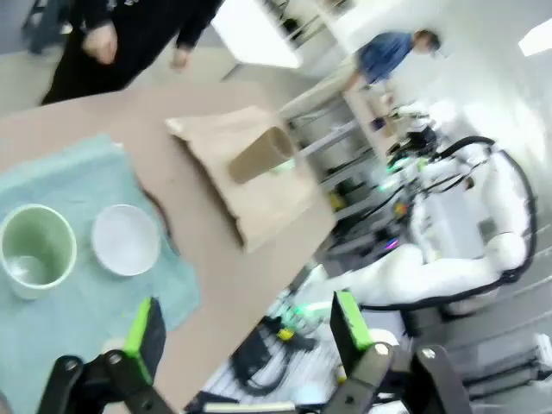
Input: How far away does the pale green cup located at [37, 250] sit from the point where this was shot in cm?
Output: Measured from the camera, the pale green cup located at [37, 250] is 34.9 cm away.
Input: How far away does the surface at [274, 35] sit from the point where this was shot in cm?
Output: Measured from the camera, the surface at [274, 35] is 142.9 cm away.
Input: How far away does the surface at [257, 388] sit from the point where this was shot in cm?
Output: Measured from the camera, the surface at [257, 388] is 74.3 cm away.
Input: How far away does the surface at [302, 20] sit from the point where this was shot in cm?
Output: Measured from the camera, the surface at [302, 20] is 357.4 cm away.
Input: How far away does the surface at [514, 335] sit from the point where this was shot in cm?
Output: Measured from the camera, the surface at [514, 335] is 263.9 cm away.
